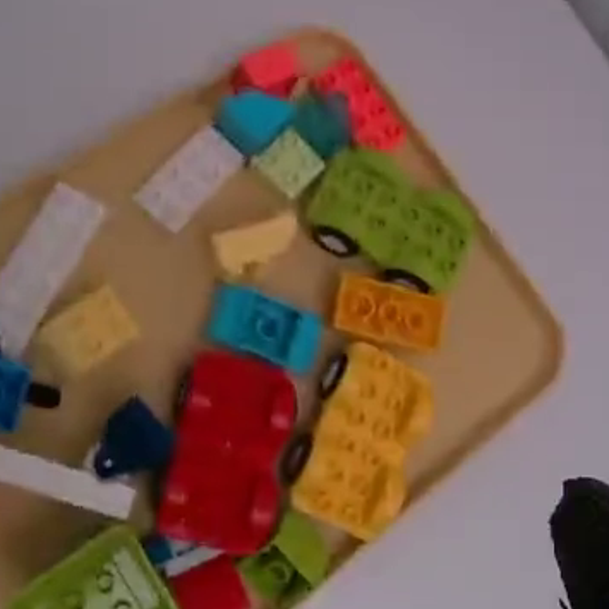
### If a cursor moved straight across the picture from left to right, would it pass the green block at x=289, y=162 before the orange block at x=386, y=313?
yes

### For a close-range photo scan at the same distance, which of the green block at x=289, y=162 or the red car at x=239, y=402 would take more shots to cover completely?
the red car

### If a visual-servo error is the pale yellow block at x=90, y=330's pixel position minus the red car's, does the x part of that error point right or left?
left

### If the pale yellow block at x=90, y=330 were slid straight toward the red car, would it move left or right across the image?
right

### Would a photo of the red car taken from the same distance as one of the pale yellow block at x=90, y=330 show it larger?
yes

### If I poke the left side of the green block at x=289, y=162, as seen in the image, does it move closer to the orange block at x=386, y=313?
yes

